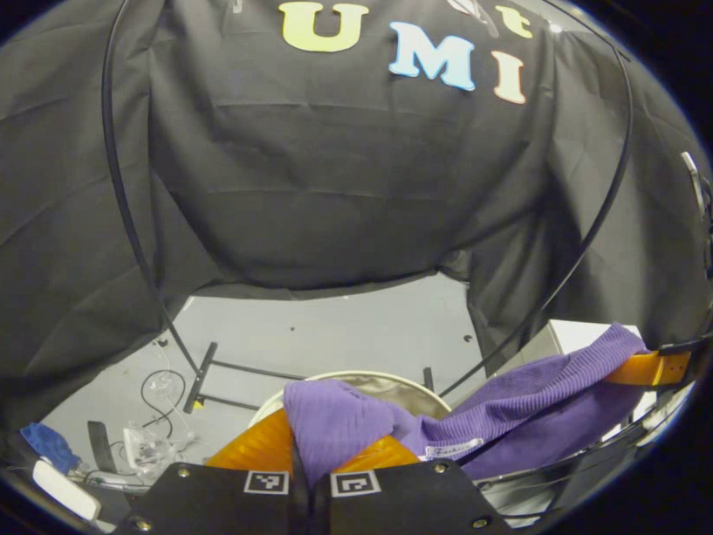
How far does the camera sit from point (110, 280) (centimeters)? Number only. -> 64.4
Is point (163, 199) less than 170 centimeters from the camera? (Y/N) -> Y
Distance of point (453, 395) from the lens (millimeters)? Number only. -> 832
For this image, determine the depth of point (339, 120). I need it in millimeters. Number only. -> 749
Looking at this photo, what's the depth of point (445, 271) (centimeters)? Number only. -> 128.4
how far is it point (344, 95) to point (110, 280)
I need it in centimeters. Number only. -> 101.6
